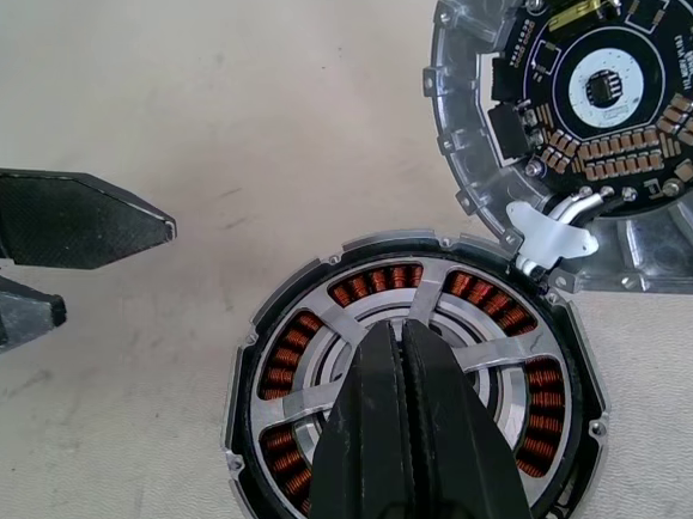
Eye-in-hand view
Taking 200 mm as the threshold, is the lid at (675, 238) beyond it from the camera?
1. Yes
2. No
2
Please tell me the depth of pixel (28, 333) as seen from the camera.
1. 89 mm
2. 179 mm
1
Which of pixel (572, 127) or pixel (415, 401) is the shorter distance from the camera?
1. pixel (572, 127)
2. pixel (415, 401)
2
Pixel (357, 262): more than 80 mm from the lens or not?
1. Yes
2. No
1
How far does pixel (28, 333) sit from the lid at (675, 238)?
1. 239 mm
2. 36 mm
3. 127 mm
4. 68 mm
3
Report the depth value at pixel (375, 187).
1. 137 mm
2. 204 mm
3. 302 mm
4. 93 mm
2
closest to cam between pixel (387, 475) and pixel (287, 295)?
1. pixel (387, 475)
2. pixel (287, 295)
1
